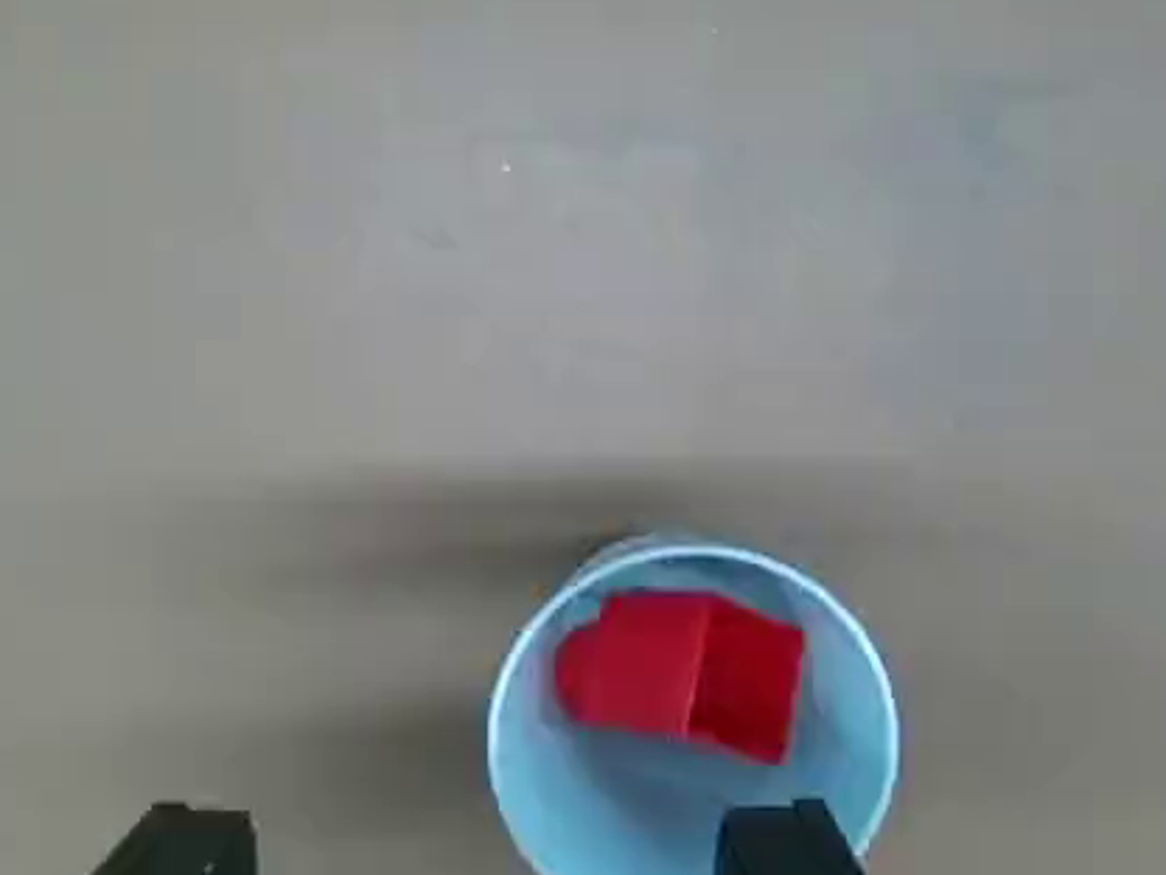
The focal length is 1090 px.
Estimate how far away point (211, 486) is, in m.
0.28
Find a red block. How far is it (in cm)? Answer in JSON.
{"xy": [676, 663], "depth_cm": 23.0}
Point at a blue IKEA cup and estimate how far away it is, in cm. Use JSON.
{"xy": [615, 811], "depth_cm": 24.3}
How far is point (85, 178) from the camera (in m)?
0.27
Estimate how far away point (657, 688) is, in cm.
23.2
